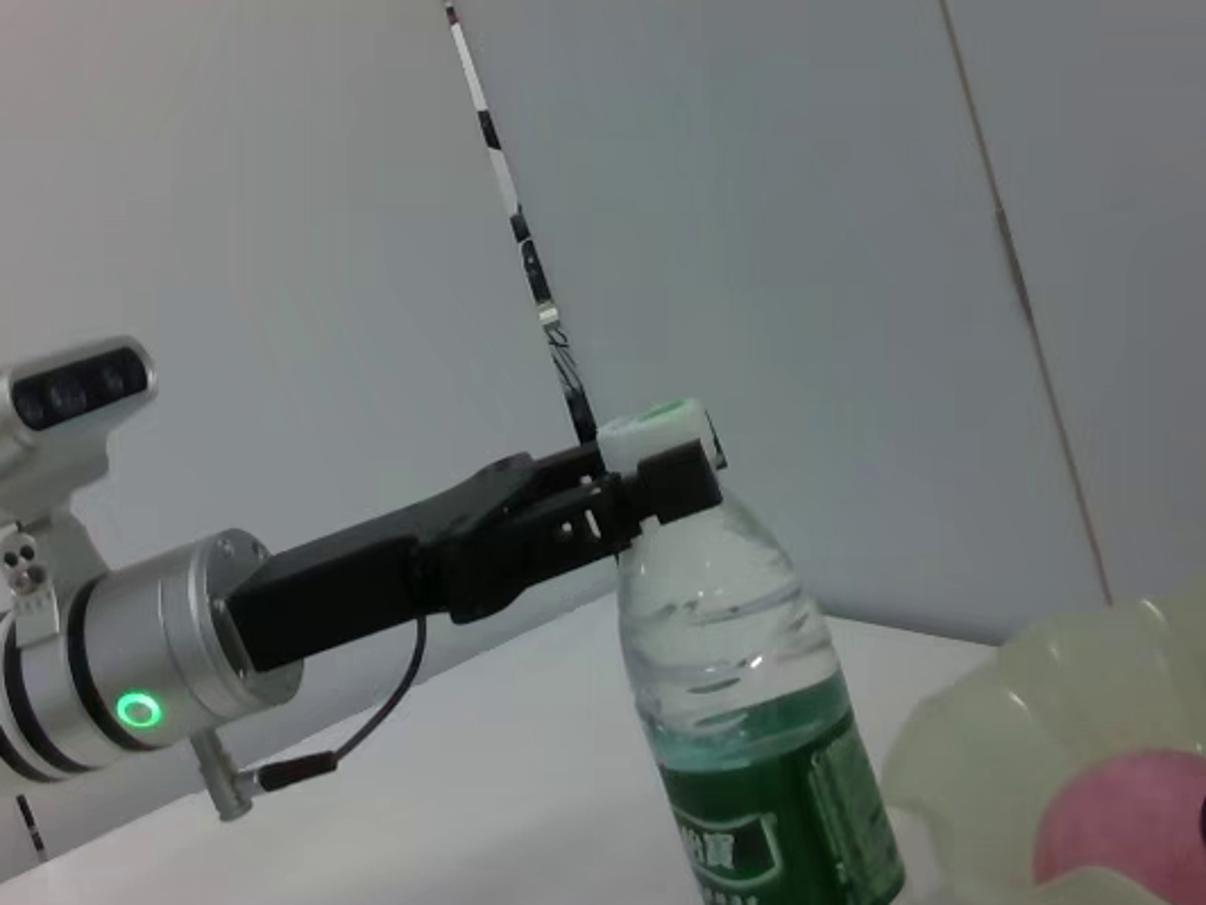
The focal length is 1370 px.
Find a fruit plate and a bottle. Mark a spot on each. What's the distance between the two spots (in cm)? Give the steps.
Fruit plate: at (1141, 677), depth ≈ 49.9 cm
Bottle: at (737, 683), depth ≈ 36.7 cm
Gap across the image ≈ 16.6 cm
Depth gap = 49.9 - 36.7 = 13.2 cm
Straight-line distance = √(gap across the image² + depth gap²) = √(16.6² + 13.2²) = 21.2 cm
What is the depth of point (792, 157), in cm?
67.7
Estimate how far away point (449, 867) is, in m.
0.616
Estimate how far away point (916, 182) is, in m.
0.610
